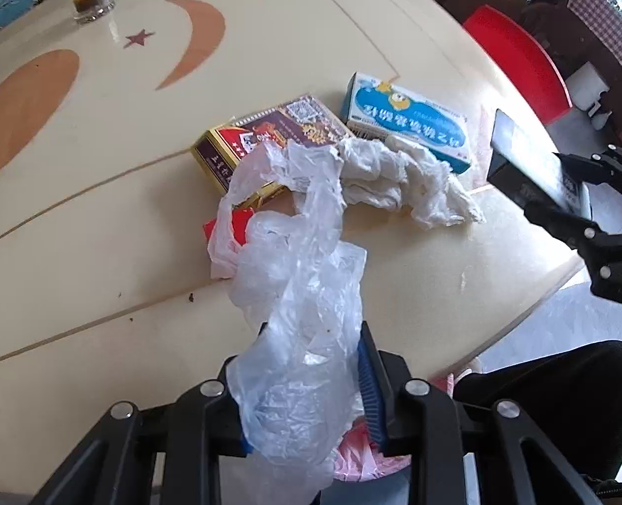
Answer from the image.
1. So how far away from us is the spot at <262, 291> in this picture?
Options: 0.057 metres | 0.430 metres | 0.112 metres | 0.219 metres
0.112 metres
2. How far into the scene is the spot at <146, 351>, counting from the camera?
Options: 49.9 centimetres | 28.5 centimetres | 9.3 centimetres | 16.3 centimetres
16.3 centimetres
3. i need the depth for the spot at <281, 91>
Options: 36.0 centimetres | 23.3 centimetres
23.3 centimetres
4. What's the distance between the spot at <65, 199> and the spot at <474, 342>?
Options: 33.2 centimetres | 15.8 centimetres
33.2 centimetres
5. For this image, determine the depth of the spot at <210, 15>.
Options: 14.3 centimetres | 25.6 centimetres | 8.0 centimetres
25.6 centimetres
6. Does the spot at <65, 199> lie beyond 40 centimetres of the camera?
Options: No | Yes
No
